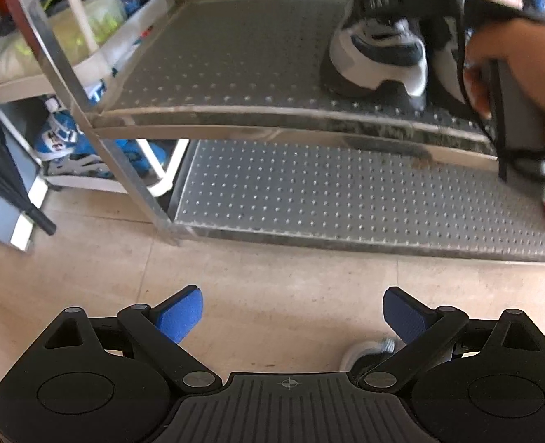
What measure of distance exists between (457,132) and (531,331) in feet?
0.771

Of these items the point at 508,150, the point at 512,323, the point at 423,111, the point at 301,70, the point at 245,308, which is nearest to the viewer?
the point at 512,323

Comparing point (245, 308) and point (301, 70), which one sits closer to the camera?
point (301, 70)

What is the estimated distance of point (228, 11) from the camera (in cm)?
38.3

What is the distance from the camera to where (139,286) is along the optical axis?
1.800 feet

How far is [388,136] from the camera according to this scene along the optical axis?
0.853 ft

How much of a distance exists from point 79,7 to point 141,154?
319 mm

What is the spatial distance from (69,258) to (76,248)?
0.093ft

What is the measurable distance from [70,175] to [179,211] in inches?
11.29

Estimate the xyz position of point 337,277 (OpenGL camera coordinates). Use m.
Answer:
(0.115, -0.100, -0.537)

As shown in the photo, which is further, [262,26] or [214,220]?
[214,220]

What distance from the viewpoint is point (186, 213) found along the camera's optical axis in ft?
1.819

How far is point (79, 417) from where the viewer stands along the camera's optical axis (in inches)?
1.70

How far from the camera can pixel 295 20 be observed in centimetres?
36.0

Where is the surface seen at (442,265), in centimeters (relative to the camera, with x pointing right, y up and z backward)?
(33.0, -8.8, -52.9)

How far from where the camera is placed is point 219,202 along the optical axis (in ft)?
1.831

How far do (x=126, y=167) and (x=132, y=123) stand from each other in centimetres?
9.3

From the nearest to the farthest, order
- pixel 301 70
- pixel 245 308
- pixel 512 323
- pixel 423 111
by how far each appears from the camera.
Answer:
pixel 512 323 → pixel 423 111 → pixel 301 70 → pixel 245 308

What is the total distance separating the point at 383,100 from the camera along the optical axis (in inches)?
10.20

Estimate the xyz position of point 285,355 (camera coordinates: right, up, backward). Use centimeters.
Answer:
(2.0, -22.6, -48.6)

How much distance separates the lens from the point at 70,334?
7.9 cm

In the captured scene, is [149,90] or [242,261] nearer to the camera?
[149,90]

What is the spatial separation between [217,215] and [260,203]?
81 mm
